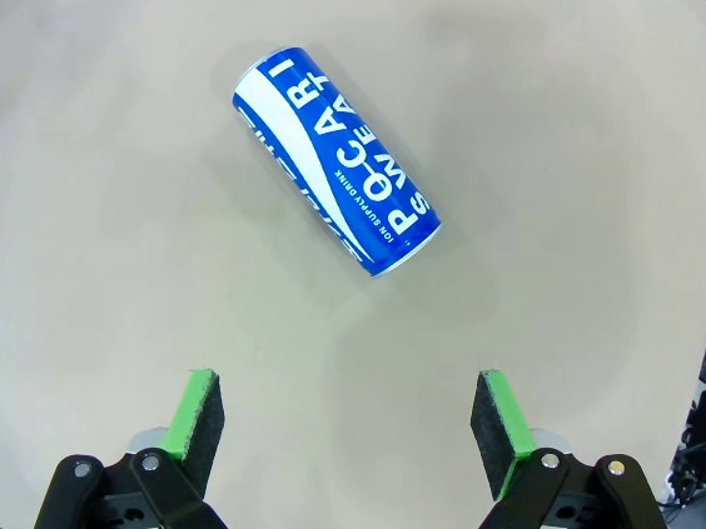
the spot at (x=606, y=325) depth estimate (inches): 11.4
camera depth of the spot at (x=458, y=342) (inches): 11.3
range to the spot at (x=585, y=191) (inches): 11.1
